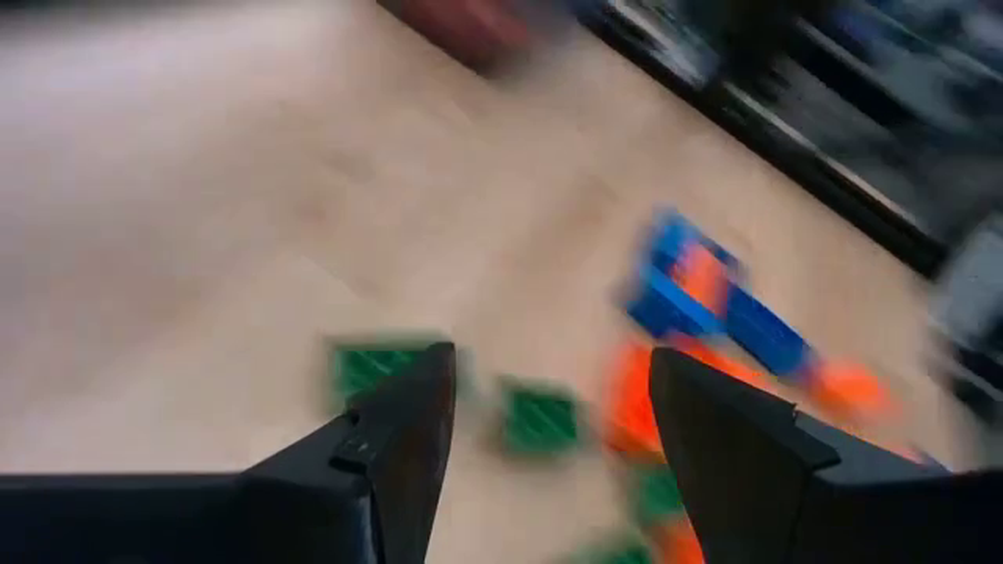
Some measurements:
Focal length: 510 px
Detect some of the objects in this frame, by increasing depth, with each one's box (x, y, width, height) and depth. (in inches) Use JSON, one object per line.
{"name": "green block", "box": [328, 338, 108, 68], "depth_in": 9.8}
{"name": "green block", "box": [505, 382, 76, 72], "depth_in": 10.5}
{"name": "green block", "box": [635, 464, 50, 64], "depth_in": 10.7}
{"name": "blue block", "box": [627, 265, 97, 73], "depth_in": 13.7}
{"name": "orange block", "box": [671, 244, 58, 69], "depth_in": 15.1}
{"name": "blue block", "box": [726, 287, 84, 89], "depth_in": 15.2}
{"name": "orange block", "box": [809, 363, 86, 55], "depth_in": 15.5}

